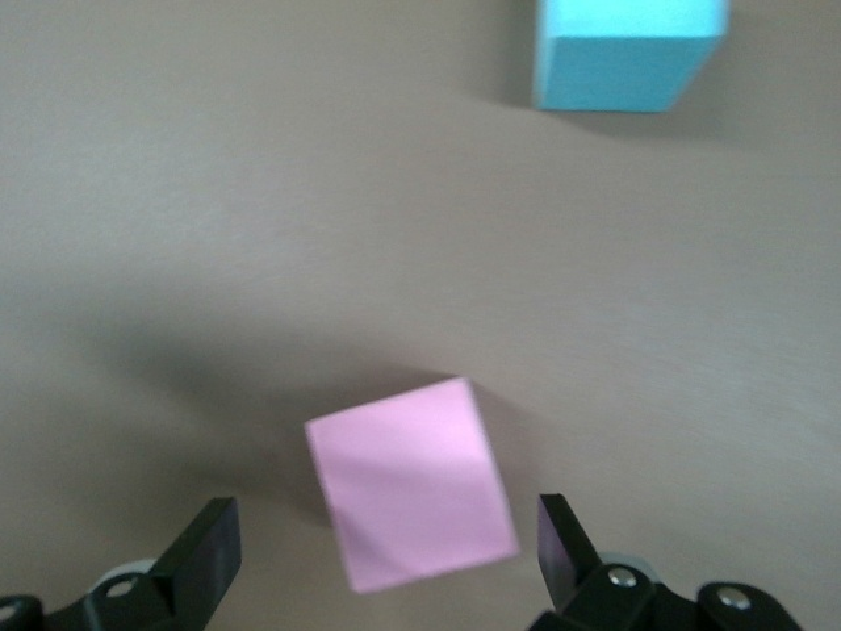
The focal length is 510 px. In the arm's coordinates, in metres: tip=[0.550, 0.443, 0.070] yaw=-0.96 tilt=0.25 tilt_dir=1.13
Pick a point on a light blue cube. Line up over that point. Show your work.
Light blue cube: at (624, 54)
Where the gripper would land: (397, 493)
Gap right in the image: about 0.088 m
Gap up in the image: about 0.163 m
Image right, in the arm's axes = (cos(yaw), sin(yaw)) = (cos(-0.96), sin(-0.96)) = (0.574, -0.819)
Image up, in the arm's axes = (-sin(yaw), cos(yaw)) = (0.819, 0.574)
Move = gap right * image right + gap up * image up = 0.088 * (0.574, -0.819) + 0.163 * (0.819, 0.574) = (0.184, 0.021) m
New position = tip + move = (0.550, 0.443) + (0.184, 0.021) = (0.734, 0.464) m
Length of the move = sqrt(0.184^2 + 0.021^2) = 0.185 m
Lined up before the move (within 0.02 m)? 0.185 >= 0.02, so no
